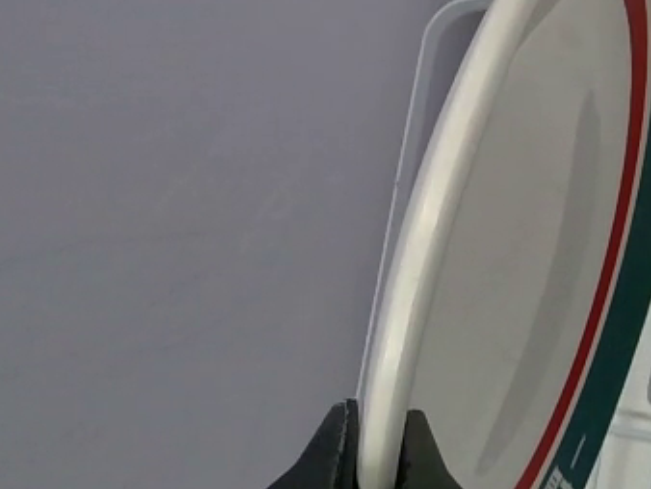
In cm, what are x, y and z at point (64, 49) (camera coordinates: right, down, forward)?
(-10.0, -7.5, 31.6)

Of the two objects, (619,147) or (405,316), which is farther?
(619,147)

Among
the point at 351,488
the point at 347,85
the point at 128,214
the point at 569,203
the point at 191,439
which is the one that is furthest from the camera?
the point at 347,85

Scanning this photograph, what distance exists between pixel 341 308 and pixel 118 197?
151 mm

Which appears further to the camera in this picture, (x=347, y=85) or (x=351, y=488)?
(x=347, y=85)

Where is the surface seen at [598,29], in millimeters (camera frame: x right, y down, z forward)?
(60, -47, 166)

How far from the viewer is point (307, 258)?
412 mm

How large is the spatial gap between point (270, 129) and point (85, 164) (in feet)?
0.33

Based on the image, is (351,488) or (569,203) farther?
(569,203)

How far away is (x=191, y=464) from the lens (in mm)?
366

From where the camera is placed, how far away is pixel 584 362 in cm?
21.5

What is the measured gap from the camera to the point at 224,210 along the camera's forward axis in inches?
14.64

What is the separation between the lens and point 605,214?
0.20 m

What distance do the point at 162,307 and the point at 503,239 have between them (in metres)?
0.21

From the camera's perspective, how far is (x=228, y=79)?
37.0 centimetres

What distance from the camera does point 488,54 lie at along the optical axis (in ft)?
0.35

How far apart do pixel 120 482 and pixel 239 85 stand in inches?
7.56

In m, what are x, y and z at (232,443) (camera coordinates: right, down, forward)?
(-0.047, 0.102, 0.382)

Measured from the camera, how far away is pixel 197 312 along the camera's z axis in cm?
36.4

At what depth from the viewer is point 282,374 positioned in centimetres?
40.5

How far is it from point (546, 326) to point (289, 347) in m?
0.23

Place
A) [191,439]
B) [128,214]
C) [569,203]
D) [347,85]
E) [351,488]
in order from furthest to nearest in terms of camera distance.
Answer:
1. [347,85]
2. [191,439]
3. [128,214]
4. [569,203]
5. [351,488]
